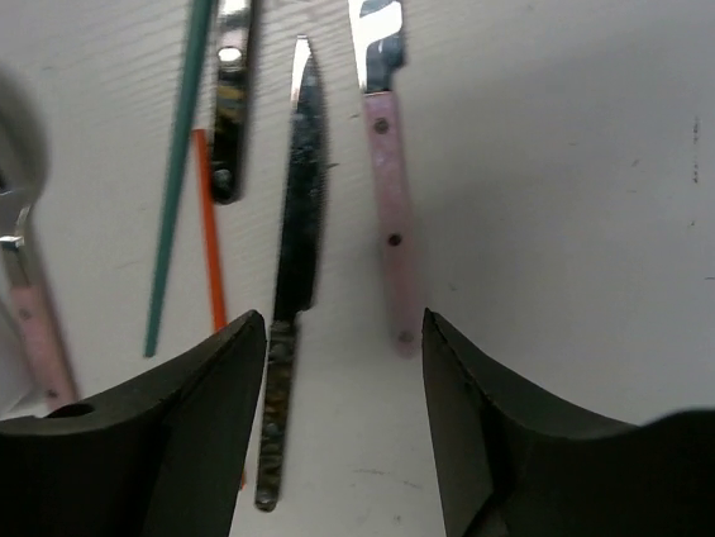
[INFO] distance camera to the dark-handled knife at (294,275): 21.9 cm
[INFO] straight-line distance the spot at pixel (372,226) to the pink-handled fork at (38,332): 16.6 cm
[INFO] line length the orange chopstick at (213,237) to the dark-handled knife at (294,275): 3.9 cm
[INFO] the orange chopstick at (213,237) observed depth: 21.6 cm
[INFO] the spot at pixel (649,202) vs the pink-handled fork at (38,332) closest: the spot at pixel (649,202)
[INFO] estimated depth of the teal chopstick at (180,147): 20.3 cm
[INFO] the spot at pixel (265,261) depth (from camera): 22.0 cm
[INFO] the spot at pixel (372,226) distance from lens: 21.0 cm
